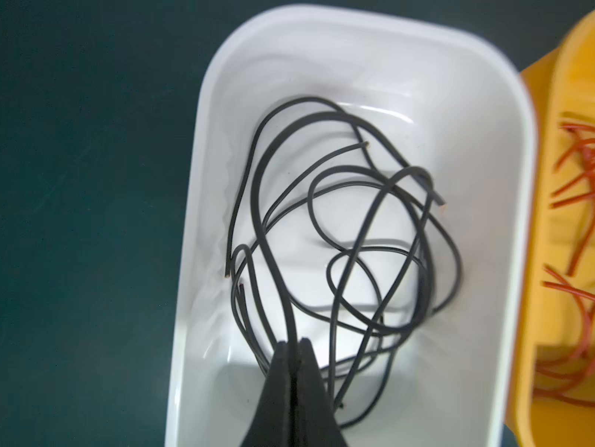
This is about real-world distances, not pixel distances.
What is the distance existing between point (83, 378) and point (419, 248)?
0.257m

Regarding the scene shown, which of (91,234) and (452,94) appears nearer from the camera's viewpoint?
(452,94)

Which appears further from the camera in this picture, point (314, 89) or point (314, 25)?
point (314, 89)

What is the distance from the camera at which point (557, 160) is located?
191 mm

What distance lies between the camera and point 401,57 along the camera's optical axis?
0.131m

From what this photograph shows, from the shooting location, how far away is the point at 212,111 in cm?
11.5

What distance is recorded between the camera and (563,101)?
7.27 inches

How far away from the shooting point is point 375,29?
0.117 metres

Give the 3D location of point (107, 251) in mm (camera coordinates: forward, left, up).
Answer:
(173, 136, -18)

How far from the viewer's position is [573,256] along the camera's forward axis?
19.8 centimetres

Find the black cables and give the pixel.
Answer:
(346, 231)

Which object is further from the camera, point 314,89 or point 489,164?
point 314,89

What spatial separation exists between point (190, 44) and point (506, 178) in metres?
0.212

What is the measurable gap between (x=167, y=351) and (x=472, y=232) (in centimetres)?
21.5

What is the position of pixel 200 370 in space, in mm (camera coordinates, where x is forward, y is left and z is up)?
(145, 57, -79)

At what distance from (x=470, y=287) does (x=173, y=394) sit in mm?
166

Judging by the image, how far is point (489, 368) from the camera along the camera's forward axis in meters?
0.133

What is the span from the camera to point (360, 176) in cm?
18.0

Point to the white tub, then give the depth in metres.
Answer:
(381,47), 0.126 metres
